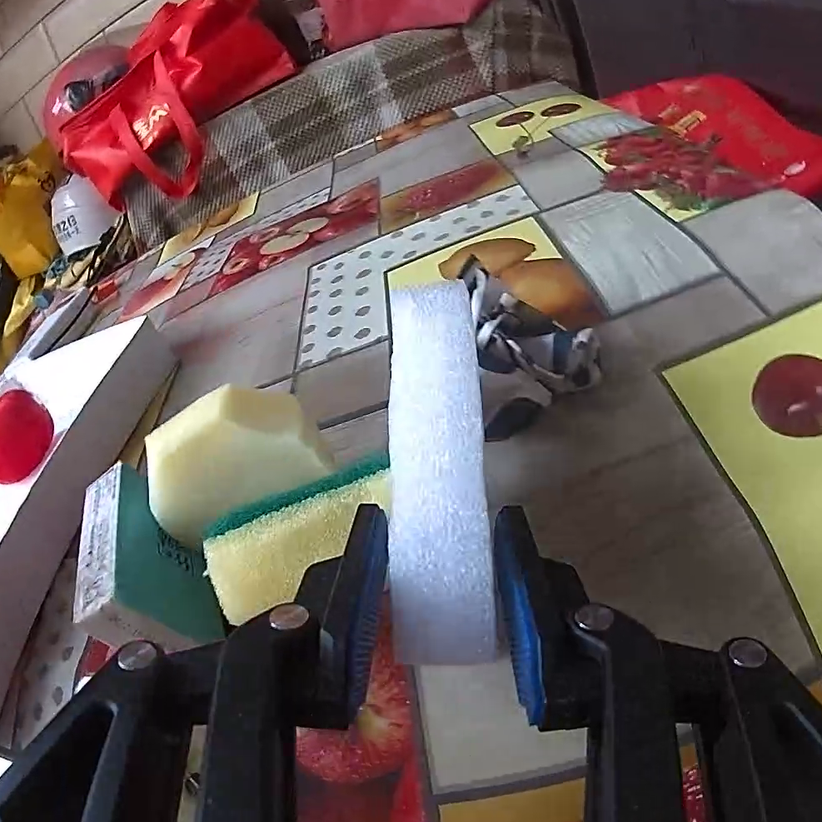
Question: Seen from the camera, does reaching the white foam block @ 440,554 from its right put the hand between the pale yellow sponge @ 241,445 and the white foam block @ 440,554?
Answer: no

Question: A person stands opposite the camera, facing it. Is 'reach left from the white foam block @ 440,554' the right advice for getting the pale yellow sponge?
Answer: no

